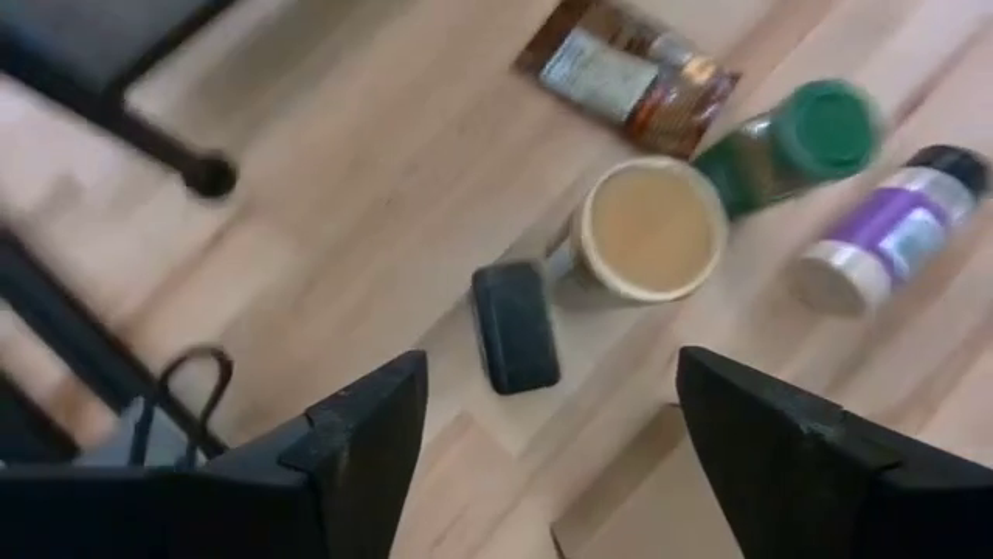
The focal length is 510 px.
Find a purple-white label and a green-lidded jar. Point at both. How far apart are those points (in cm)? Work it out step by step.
Purple-white label: pixel (894, 225), depth ≈ 27.8 cm
Green-lidded jar: pixel (804, 145), depth ≈ 21.2 cm
Difference across the image ≈ 9.5 cm
Depth difference = 27.8 − 21.2 = 6.6 cm
Distance = √(difference across the image² + depth difference²) = √(9.5² + 6.6²) = 11.6 cm
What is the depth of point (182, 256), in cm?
29.6
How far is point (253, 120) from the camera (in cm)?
30.6
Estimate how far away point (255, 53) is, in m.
0.31
